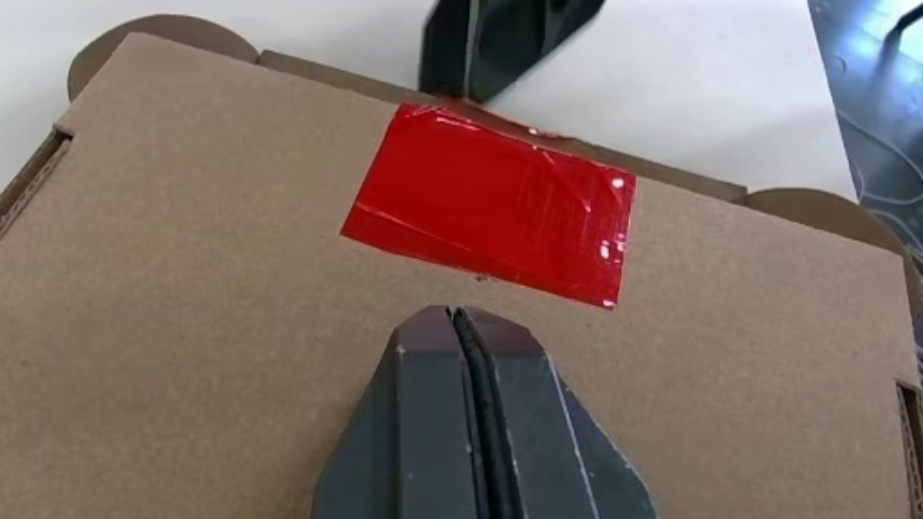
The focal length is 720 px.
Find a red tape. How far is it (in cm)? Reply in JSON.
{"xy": [492, 203], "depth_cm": 12.0}
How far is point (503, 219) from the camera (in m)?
0.12
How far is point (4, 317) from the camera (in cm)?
9.9
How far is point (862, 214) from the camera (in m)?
0.15
